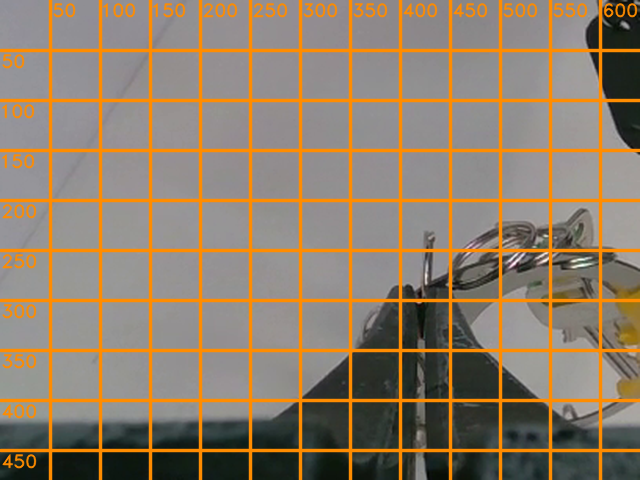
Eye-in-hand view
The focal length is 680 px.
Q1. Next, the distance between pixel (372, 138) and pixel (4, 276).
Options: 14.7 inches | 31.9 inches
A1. 14.7 inches

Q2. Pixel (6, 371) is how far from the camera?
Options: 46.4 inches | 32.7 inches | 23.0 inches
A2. 23.0 inches

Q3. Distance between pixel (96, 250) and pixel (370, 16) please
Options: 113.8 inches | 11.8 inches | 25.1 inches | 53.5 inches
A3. 11.8 inches

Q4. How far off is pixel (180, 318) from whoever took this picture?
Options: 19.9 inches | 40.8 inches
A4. 19.9 inches

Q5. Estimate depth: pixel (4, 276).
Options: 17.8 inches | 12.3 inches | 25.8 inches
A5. 25.8 inches

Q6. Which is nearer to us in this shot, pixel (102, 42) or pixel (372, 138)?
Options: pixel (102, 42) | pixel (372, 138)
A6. pixel (372, 138)

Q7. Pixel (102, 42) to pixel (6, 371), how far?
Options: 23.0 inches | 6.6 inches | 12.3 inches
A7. 12.3 inches

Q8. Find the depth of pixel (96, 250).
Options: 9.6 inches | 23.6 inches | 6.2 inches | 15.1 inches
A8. 23.6 inches

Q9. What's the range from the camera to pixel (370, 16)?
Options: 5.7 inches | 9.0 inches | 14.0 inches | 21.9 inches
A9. 21.9 inches

